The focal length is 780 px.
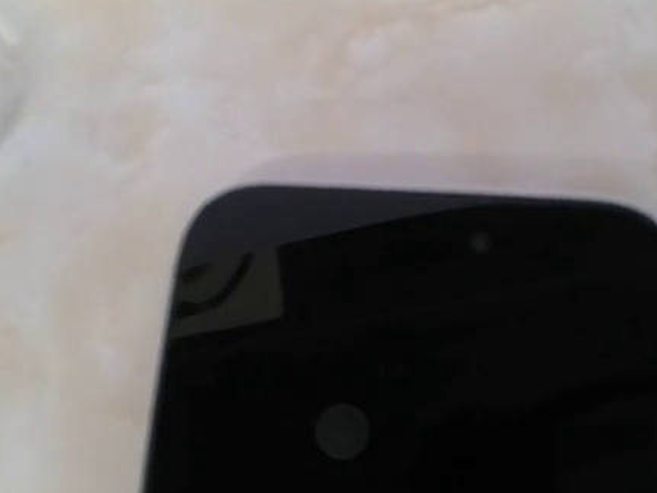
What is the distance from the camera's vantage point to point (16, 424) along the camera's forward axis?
11.2 centimetres

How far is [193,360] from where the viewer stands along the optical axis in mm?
101

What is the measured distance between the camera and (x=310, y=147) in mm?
119

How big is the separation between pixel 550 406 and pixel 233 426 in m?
0.040

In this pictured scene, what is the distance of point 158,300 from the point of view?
115 millimetres

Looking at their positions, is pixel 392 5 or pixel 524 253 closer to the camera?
pixel 524 253

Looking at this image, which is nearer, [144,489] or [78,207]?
[144,489]

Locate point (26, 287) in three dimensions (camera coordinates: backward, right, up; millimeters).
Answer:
(-118, -47, -6)

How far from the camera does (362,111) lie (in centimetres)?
12.0

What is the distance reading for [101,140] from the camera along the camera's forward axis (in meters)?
0.124

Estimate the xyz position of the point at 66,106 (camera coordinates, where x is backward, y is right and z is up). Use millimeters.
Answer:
(-127, -44, 23)

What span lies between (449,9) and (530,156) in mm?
29

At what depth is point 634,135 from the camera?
0.113 metres

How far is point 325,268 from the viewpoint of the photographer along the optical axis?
102 millimetres

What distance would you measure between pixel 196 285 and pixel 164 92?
38mm

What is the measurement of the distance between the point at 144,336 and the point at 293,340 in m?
0.027

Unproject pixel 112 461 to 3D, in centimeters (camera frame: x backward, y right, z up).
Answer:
(-10.8, -3.1, -3.1)

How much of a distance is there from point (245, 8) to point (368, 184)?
0.127ft

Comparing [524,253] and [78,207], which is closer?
[524,253]

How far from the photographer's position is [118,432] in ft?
0.359
